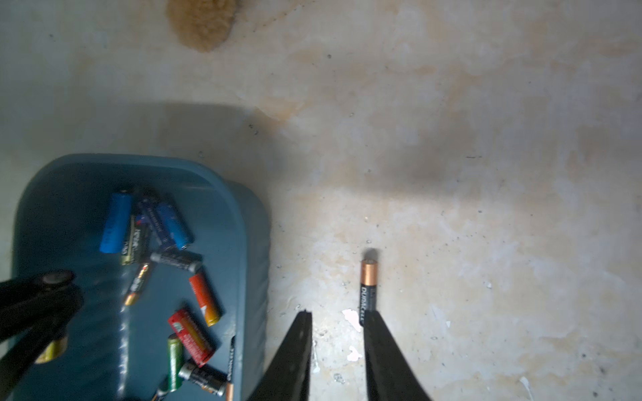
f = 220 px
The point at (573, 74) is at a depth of 6.9 inches.
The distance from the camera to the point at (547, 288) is 6.9 inches.
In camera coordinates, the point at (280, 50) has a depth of 7.7 inches.
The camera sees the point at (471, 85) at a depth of 7.1 inches.
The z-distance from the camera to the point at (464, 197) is 7.2 inches.
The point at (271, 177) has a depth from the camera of 7.8 inches.
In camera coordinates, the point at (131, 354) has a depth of 8.2 inches.
